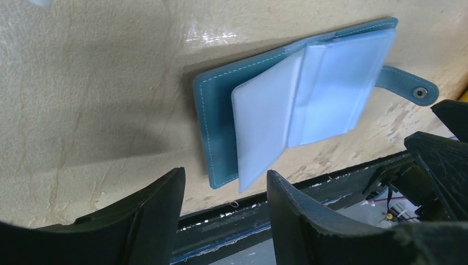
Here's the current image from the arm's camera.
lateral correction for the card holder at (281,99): right
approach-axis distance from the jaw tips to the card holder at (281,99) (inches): 1.7
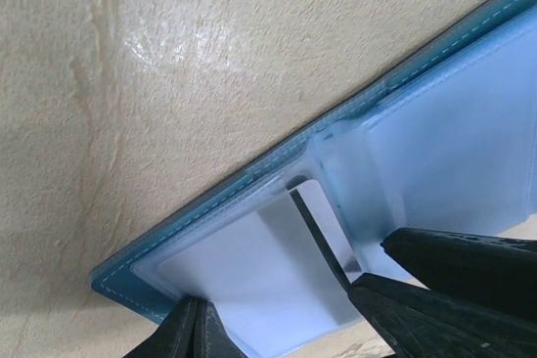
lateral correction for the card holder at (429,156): right
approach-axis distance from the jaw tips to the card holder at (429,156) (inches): 1.2
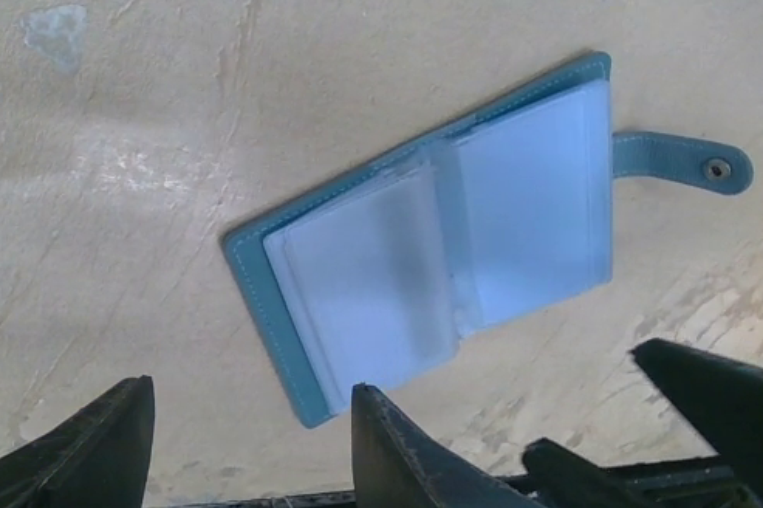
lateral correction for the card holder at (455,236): right
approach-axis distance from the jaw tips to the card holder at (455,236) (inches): 4.0
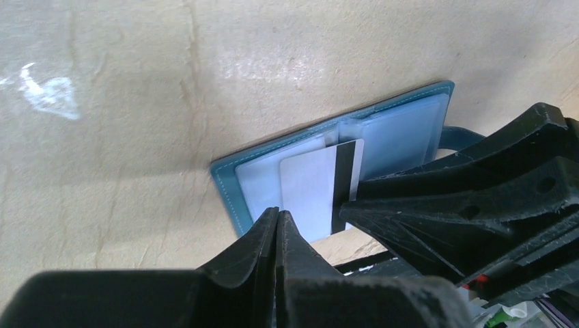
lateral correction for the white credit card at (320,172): right
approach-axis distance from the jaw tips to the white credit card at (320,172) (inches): 1.4
